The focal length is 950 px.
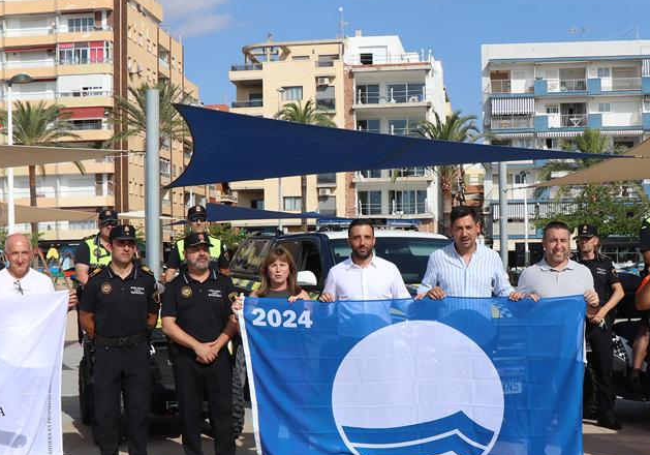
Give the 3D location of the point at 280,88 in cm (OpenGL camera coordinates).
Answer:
(-362, 1132, -7822)

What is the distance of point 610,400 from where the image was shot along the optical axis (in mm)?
8994

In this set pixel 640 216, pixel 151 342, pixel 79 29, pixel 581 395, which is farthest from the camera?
pixel 79 29

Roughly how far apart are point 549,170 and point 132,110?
26890 mm

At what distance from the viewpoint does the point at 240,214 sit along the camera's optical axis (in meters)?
24.7

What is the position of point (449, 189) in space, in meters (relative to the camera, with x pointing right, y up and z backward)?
(9.38, 2.83, -71.73)

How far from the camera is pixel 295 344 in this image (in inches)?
281

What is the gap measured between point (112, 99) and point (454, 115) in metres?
25.1

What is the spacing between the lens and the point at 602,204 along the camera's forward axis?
5391 cm

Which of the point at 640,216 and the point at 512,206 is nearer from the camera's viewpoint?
the point at 640,216

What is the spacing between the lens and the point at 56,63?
2816 inches

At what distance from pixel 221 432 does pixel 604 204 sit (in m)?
49.7

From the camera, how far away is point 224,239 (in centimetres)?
6108

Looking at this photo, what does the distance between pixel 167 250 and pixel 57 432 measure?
7.80 meters

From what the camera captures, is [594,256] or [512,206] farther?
[512,206]

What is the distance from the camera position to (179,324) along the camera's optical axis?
7.05 m

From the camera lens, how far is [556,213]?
61853mm

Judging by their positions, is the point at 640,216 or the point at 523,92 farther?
the point at 523,92

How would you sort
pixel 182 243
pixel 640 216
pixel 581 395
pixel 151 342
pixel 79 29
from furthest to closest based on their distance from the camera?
pixel 79 29, pixel 640 216, pixel 182 243, pixel 151 342, pixel 581 395

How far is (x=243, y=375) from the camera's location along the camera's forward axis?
328 inches

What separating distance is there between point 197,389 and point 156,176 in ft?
8.70

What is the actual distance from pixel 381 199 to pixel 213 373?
225 feet

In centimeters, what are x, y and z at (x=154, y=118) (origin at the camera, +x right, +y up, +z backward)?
(-165, 105, -929)
